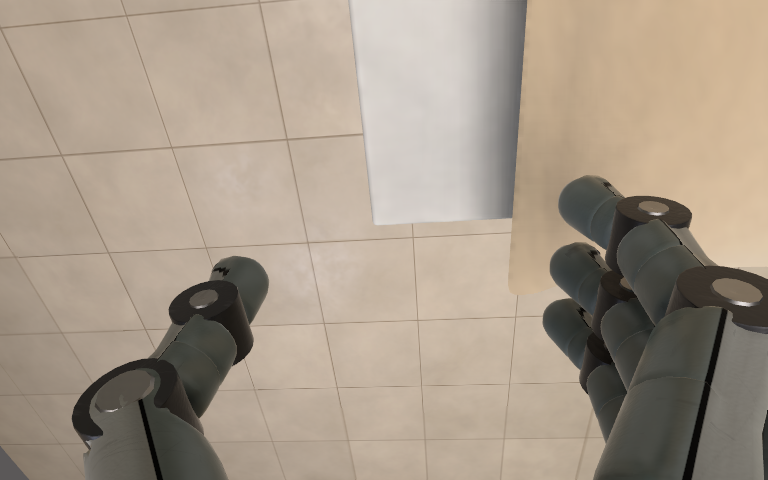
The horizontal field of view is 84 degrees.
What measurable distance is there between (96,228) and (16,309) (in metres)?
0.489

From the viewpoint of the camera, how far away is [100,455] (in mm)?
69

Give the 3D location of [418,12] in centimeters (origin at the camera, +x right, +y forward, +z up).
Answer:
(1.2, 14.6, 7.8)

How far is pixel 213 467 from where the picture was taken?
70 millimetres

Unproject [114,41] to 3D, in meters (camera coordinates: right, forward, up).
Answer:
(-0.610, 0.968, 0.449)

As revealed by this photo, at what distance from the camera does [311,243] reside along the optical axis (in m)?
1.217

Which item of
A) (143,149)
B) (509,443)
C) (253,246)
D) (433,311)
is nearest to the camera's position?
(143,149)

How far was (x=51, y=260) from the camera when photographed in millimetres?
1289

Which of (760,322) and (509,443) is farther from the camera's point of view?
(509,443)

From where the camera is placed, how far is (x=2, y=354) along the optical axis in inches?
59.36

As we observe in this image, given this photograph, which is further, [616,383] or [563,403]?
[563,403]

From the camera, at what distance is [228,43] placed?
3.147ft

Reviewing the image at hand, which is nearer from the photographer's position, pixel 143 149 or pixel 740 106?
pixel 740 106

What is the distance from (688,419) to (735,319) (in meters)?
0.022

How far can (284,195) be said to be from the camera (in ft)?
3.754

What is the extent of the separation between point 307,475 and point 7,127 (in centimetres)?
159.4

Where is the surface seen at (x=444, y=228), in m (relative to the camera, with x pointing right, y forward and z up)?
(0.166, 1.173, 0.032)

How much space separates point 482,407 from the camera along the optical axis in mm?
1535

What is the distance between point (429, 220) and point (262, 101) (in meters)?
0.947

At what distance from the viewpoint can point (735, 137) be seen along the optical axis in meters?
0.132

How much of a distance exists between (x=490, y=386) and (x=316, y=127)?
104.1 cm

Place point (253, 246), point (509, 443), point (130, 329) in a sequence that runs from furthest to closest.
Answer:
point (509, 443) > point (130, 329) > point (253, 246)

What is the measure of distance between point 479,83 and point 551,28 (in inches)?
1.31
